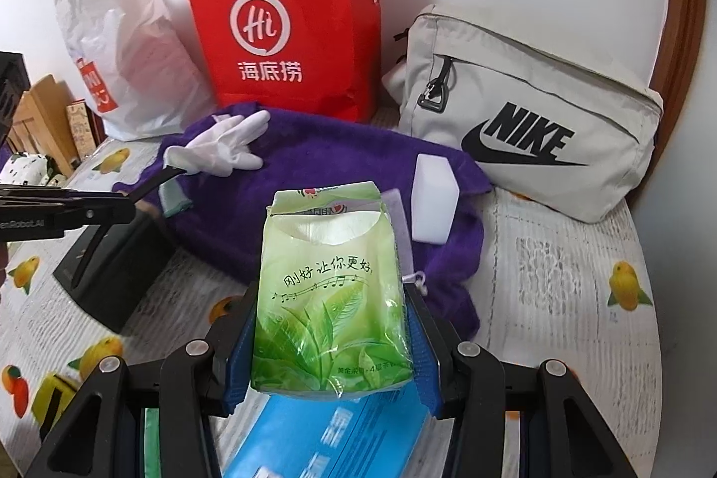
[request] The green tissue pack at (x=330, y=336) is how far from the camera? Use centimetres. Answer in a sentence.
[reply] The green tissue pack at (x=330, y=336) appears at a camera distance of 9 centimetres.
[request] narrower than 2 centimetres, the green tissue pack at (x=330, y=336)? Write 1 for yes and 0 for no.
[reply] 0
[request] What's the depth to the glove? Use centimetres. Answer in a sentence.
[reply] From the viewpoint of this photo, the glove is 33 centimetres away.
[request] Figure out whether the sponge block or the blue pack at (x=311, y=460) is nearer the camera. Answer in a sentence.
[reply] In this photo, of the blue pack at (x=311, y=460) and the sponge block, the one closer to the camera is the blue pack.
